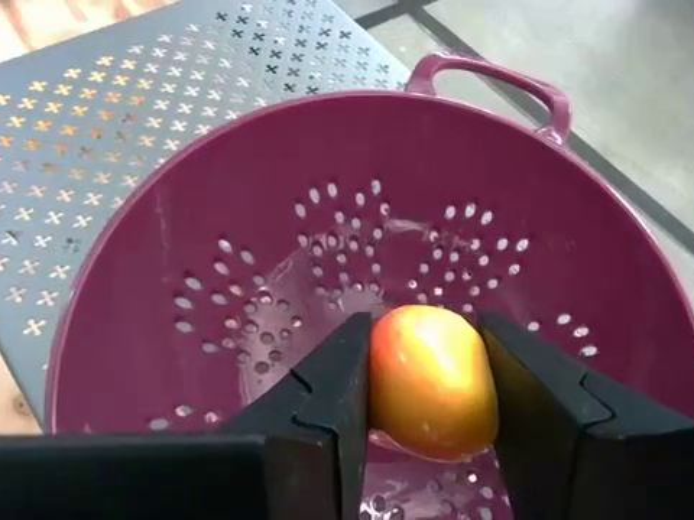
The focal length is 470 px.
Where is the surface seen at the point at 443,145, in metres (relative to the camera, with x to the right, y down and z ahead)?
(0.030, -0.036, 0.147)

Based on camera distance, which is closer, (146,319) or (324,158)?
(146,319)

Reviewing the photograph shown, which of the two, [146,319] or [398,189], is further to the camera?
[398,189]

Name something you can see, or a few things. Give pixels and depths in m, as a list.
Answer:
- small orange-and-red ball fruit [428, 377]: 0.084 m
- purple perforated plastic bowl [220, 260]: 0.147 m

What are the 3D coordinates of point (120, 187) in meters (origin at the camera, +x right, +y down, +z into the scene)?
(-0.094, -0.031, 0.206)

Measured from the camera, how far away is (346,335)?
0.092m

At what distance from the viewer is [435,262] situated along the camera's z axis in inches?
6.48

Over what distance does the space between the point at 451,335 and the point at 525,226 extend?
0.074m

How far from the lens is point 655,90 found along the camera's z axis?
66.25 inches

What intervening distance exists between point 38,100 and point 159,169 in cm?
14.4

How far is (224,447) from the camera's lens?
3.6 centimetres

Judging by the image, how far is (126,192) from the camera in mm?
205

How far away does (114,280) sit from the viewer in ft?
0.388

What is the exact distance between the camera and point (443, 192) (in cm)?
15.5

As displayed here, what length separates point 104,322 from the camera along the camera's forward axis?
115mm

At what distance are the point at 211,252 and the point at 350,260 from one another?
4.7 centimetres

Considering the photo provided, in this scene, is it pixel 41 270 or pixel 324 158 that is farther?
pixel 41 270

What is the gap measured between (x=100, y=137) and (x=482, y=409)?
0.205m
